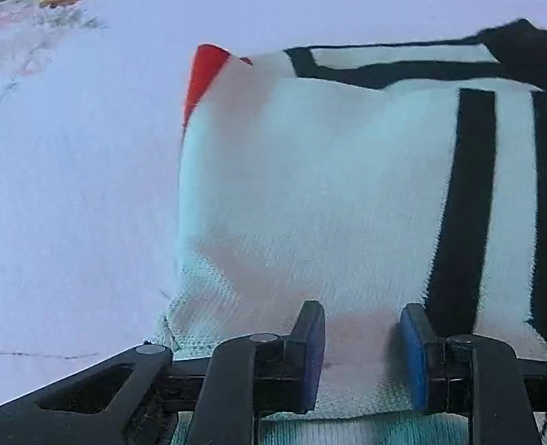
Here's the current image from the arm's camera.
### Tell me the distance between the camera and the spot at (298,212). [cm] Reply in plain English.
The camera is separated from the spot at (298,212) by 19.1 cm.

### Who's farther from the camera here, the spot at (3,333) or the spot at (322,3)? Reply in plain English.
Checking the spot at (3,333) against the spot at (322,3), the farther from the camera turns out to be the spot at (322,3).

### The spot at (379,383) vs the spot at (197,73), which is nearer the lens? Reply in plain English.
When the spot at (379,383) and the spot at (197,73) are compared by distance to the camera, the closer is the spot at (379,383).

### How far is the spot at (87,391) from where the picture was taken, in cm? Reply in plain English.
The camera is separated from the spot at (87,391) by 8.8 cm.

### What's the depth to the spot at (242,309), in cm? Reply in plain English.
The spot at (242,309) sits 15.8 cm from the camera.

### Estimate the true distance between the spot at (197,73) and the spot at (322,3). [cm] Reply in plain English.
The spot at (322,3) lies at a distance from the spot at (197,73) of about 15.7 cm.

